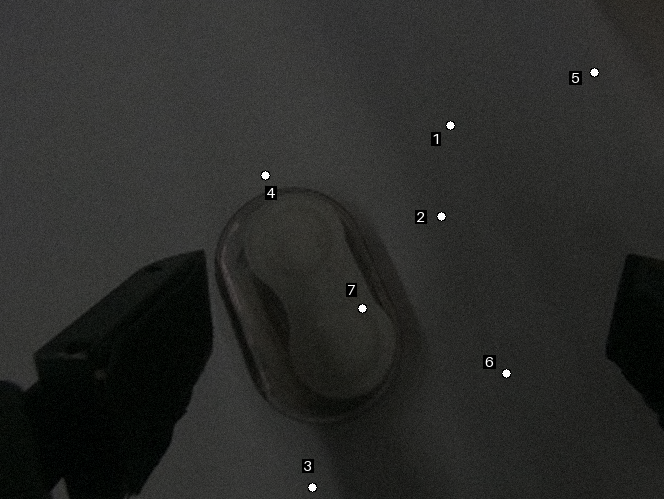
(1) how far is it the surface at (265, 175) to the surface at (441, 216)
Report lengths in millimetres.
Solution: around 57 millimeters
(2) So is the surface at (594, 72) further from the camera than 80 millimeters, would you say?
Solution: yep
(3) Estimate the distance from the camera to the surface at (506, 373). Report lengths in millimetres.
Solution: around 130 millimeters
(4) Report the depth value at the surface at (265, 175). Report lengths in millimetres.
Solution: around 150 millimeters
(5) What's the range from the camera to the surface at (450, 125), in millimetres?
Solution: around 148 millimeters
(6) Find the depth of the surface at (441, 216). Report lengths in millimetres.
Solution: around 142 millimeters
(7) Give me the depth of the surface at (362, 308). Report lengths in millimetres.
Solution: around 120 millimeters
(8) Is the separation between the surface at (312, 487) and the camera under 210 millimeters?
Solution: yep
